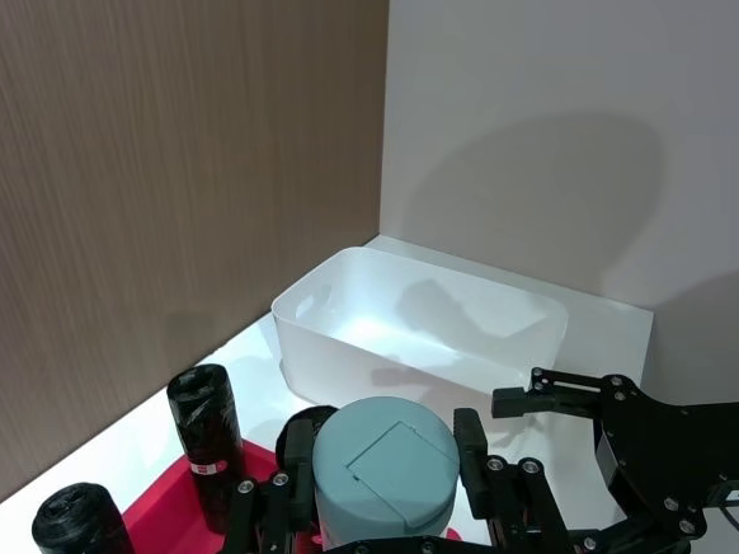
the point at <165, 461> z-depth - 517 millimetres
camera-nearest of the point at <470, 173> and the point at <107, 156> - The point at <107, 156>
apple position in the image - Can't see any apple
